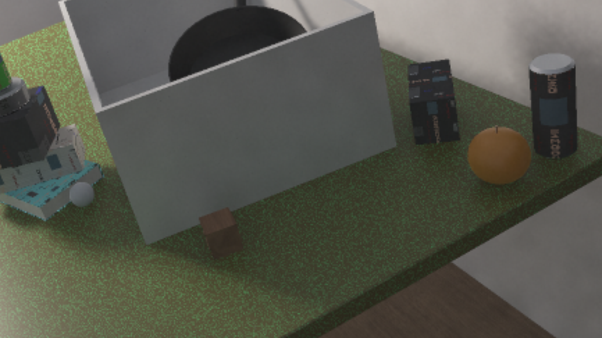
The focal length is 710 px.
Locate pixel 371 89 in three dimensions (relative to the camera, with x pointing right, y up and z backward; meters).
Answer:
(0.100, 0.114, -1.037)

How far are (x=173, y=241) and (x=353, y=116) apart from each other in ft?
1.035

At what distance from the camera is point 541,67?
3.073 feet

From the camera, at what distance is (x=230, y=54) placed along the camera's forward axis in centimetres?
121.1

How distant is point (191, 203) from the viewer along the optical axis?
1008 mm

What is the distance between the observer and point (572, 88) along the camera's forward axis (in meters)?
0.943

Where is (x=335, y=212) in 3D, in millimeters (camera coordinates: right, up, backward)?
(45, -58, -993)

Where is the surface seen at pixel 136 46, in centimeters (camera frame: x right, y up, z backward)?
(-34.8, 26.0, -147.5)

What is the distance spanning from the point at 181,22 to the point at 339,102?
0.598 metres

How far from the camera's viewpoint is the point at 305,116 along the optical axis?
1014mm

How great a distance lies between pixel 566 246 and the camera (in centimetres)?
172.1

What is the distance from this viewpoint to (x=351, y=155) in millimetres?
1075

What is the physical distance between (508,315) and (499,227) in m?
1.164

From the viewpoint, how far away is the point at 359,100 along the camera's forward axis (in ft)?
3.404

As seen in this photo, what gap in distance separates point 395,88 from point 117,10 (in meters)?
0.596

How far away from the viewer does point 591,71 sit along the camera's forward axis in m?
1.409
